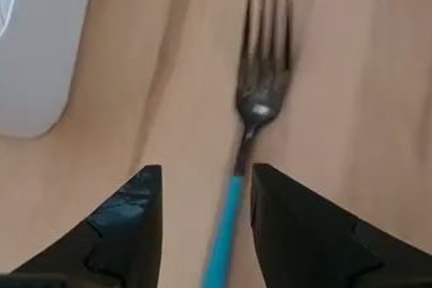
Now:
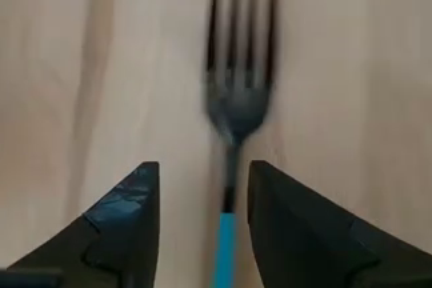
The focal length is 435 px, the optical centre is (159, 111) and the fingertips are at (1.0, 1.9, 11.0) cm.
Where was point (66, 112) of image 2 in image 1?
[141, 98]
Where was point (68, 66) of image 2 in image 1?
[147, 64]
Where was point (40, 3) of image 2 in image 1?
[136, 19]
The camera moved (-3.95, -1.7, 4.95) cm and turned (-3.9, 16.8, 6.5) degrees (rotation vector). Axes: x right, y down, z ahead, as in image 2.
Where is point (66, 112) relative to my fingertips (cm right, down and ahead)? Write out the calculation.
Match in image 1: (141, 98)
Lens distortion: small
Corrected for the turn = (141, 98) rotated by (3.9, -16.8, -6.5) degrees = (4, 76)
Disparity in x = 4 − 66 = -62 px
Pixels from centre = 4 − 159 = -155 px
Depth = (focal length × move right − pixels from centre × move ahead) ÷ disparity = (435 × (-3.95) − (-155) × 4.95) ÷ (-62) = (-1718.25 − (-767.25)) ÷ (-62) = -951 ÷ (-62) = 15.3 cm
Right of the camera = (x − centre x) × depth ÷ focal length = (66 − 159) × 15.3 ÷ 435 = -3.3 cm
Down from the camera = (y − centre y) × depth ÷ focal length = (112 − 111) × 15.3 ÷ 435 = 0.0 cm
Offset = (right, down, depth) − fingertips = (-3.3, 0.0, 15.3) − (1.0, 1.9, 11.0) = (-4.3, -1.9, 4.3) cm
Between the fingers? no
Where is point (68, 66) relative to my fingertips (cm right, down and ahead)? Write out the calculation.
Match in image 1: (147, 64)
Lens distortion: small
Corrected for the turn = (147, 64) rotated by (3.9, -16.8, -6.5) degrees = (6, 40)
Disparity in x = 6 − 68 = -62 px
Pixels from centre = 6 − 159 = -153 px
Depth = (focal length × move right − pixels from centre × move ahead) ÷ disparity = (435 × (-3.95) − (-153) × 4.95) ÷ (-62) = (-1718.25 − (-757.35)) ÷ (-62) = -960.9 ÷ (-62) = 15.5 cm
Right of the camera = (x − centre x) × depth ÷ focal length = (68 − 159) × 15.5 ÷ 435 = -3.2 cm
Down from the camera = (y − centre y) × depth ÷ focal length = (66 − 111) × 15.5 ÷ 435 = -1.6 cm
Offset = (right, down, depth) − fingertips = (-3.2, -1.6, 15.5) − (1.0, 1.9, 11.0) = (-4.2, -3.5, 4.5) cm
Between the fingers? no
